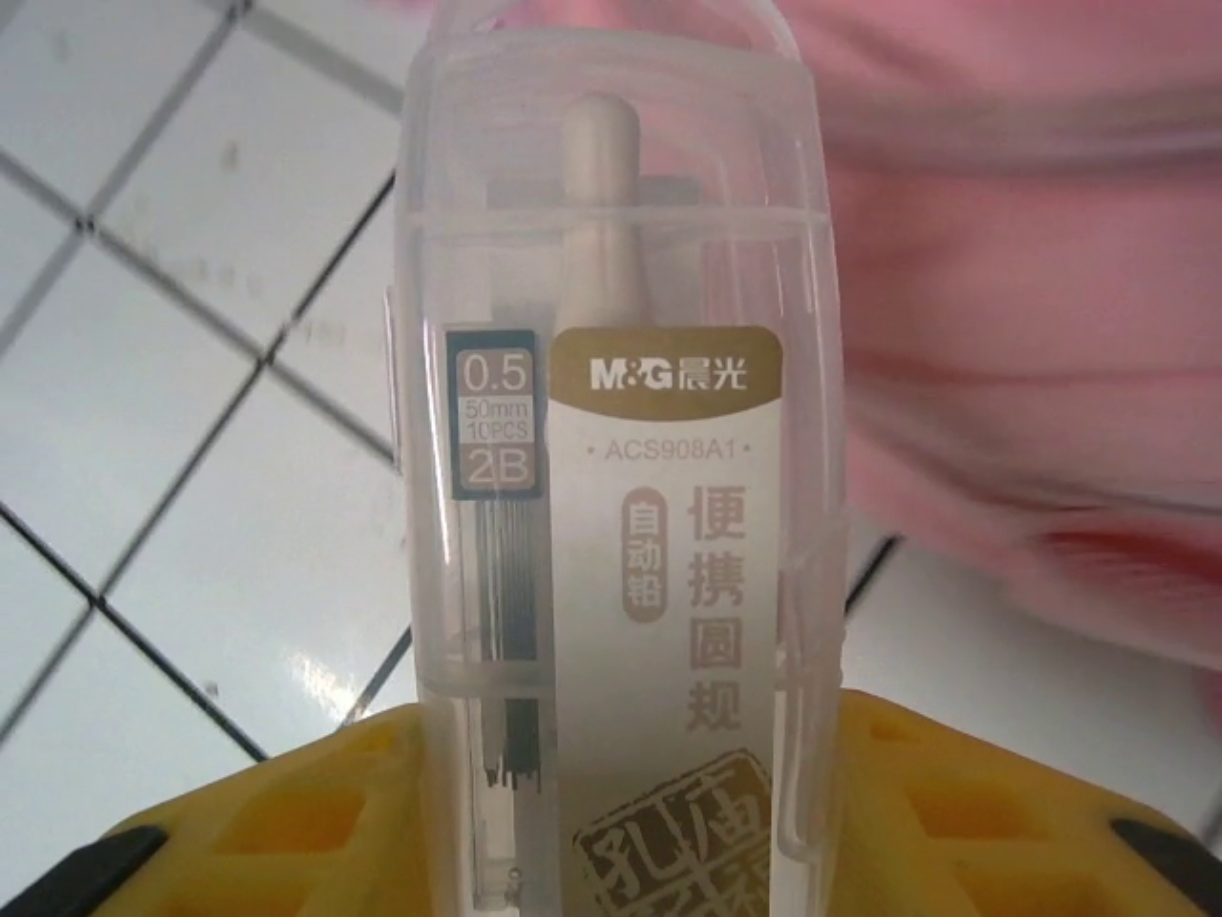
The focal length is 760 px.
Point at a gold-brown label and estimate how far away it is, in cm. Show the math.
Position in the image: (634, 373)
Opposite edges: (550, 374), (781, 374)
Size in the image = 781 - 550 = 231 px
Real size ~ 2.1 cm
Depth = focal length * real size / size in the image = 760 * 2.1 / 231 = 6.9 cm
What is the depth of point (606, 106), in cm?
8.0
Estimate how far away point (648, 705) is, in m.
0.070
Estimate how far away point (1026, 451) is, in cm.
20.3
